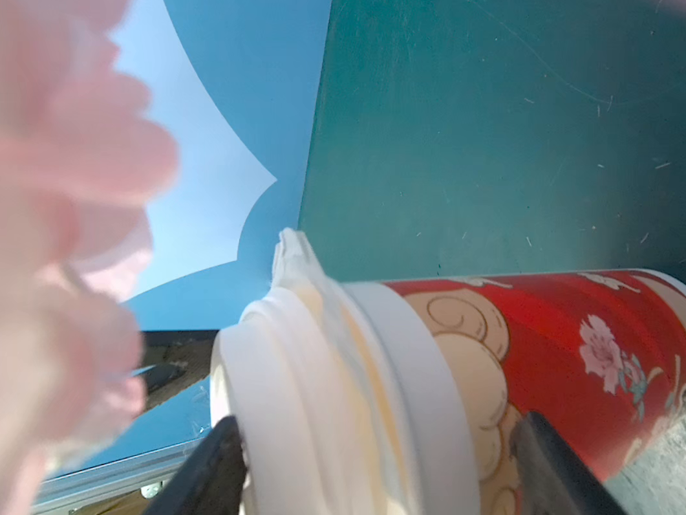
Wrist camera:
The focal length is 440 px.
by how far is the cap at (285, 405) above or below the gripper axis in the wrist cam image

Should be 0.016 m up.

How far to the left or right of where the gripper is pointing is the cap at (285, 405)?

About 0.017 m left.

